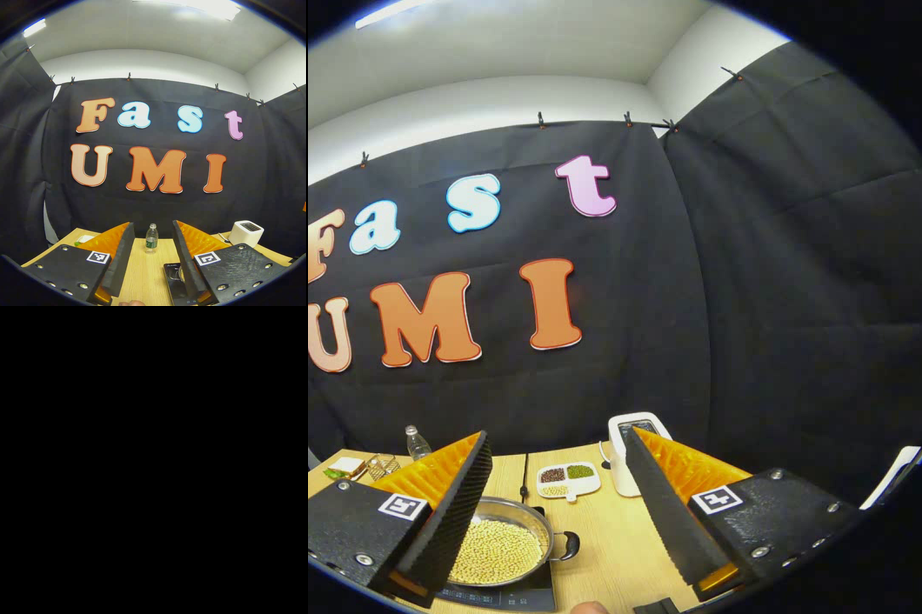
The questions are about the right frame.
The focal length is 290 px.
Along the camera's viewing axis, the surface at (513, 440) is 767 mm out.
Judging by eye, the surface at (663, 190) is 970 mm from the camera.
The distance between the camera and the surface at (557, 445) comes out to 810 mm.
From the lens, the surface at (501, 269) is about 779 mm away.
The range from the camera to the surface at (552, 276) is 825 mm.
